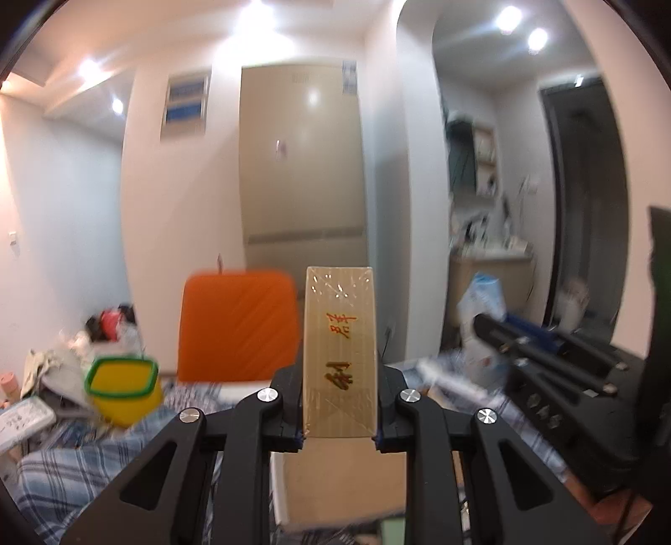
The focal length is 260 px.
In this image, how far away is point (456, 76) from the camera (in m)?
1.471

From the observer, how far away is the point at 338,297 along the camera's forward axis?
0.301 feet

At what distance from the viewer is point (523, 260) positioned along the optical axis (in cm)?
141.6

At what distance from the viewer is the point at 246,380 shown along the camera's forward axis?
2.040 feet

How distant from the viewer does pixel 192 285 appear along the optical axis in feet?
2.085

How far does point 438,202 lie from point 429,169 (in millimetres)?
176

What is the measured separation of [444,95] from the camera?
149.7 cm

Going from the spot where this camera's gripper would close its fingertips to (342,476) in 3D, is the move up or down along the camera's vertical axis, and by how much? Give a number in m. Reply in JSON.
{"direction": "down", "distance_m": 0.209}

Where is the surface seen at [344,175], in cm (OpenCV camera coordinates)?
(4.1, -43.2, 100.4)

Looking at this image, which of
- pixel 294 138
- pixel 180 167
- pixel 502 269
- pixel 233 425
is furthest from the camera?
pixel 502 269

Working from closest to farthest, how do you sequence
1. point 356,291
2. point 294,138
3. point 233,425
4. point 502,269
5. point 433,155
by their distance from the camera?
point 233,425 → point 356,291 → point 294,138 → point 433,155 → point 502,269

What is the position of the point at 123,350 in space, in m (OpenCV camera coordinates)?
(-1.938, 0.647, 1.715)

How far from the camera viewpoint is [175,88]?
1091 millimetres

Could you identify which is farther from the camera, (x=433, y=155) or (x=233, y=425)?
(x=433, y=155)

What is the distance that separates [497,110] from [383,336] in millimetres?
2199

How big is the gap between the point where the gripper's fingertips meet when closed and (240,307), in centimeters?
54.6

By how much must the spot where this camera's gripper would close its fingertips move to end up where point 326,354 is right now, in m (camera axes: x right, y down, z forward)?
(-0.002, -0.010, -0.047)

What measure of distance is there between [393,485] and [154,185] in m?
1.767

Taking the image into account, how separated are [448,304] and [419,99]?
1188mm

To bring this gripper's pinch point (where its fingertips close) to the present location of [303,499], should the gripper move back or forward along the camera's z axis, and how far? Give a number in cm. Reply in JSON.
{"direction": "forward", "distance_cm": 8.6}

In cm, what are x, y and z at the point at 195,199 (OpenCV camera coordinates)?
(-82.9, -48.1, 132.6)

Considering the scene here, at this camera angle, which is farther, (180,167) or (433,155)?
(180,167)

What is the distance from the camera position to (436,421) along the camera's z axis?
6.4 cm

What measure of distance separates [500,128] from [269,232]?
7.048 feet

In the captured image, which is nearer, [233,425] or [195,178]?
[233,425]

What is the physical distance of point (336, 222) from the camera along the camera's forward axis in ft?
3.412

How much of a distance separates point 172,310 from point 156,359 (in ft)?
1.445
